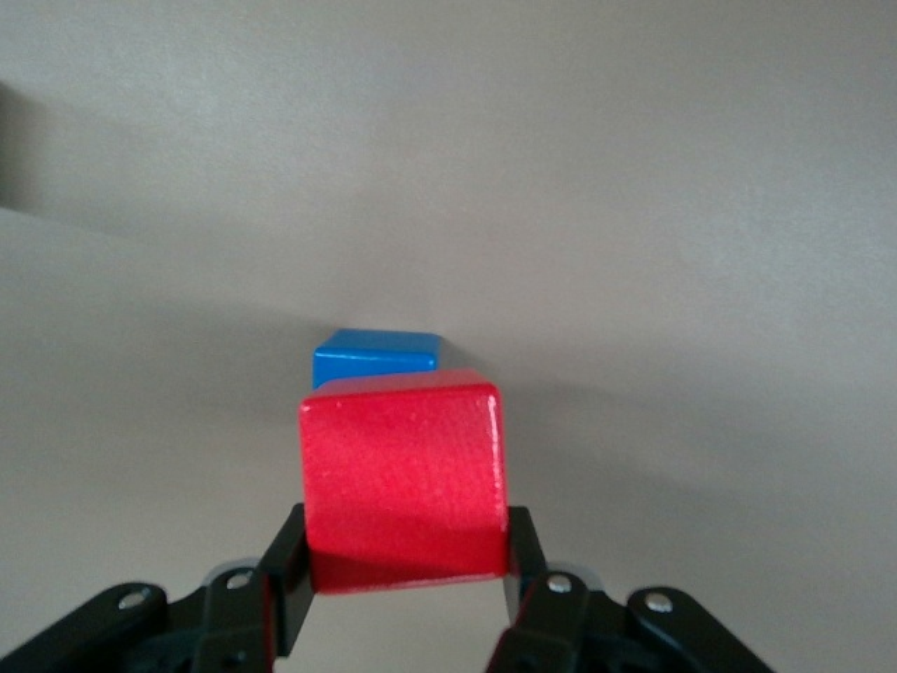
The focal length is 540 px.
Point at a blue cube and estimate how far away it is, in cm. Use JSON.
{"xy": [374, 356], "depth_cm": 21.4}
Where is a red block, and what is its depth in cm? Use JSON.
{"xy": [405, 485], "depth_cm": 13.4}
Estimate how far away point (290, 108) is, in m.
0.243
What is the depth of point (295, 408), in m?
0.270
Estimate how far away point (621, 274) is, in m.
0.255
